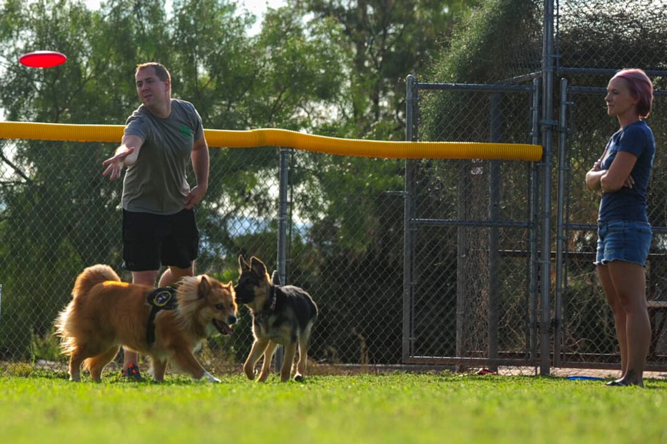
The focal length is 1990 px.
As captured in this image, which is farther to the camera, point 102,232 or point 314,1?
point 314,1

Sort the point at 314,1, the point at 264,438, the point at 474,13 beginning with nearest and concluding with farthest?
the point at 264,438, the point at 474,13, the point at 314,1

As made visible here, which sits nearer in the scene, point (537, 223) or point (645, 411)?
point (645, 411)

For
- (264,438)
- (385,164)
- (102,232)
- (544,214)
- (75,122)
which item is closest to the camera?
(264,438)

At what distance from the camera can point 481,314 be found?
1936cm

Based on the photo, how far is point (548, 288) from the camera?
18.3 m

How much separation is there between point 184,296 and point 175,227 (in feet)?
4.69

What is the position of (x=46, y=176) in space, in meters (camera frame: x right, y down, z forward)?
(-3.55, -0.57, 24.59)

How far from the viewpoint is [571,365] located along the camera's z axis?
59.9ft

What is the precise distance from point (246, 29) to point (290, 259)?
3192 centimetres

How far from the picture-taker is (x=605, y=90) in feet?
59.1

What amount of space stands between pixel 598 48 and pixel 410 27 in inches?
1848

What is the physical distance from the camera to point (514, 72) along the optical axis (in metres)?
20.4

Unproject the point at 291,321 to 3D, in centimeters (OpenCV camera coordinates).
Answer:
(-33, 79, 1573)

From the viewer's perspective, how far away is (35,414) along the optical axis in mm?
8539

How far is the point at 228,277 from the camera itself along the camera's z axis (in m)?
21.7

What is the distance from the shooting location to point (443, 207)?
20.5m

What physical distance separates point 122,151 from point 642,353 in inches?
153

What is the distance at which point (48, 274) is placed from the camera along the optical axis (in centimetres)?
2377

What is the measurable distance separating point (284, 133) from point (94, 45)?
2945cm

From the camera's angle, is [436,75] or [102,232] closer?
[436,75]

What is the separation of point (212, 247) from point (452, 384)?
25.6ft

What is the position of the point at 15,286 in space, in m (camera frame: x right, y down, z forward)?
(-3.46, 0.70, 21.59)
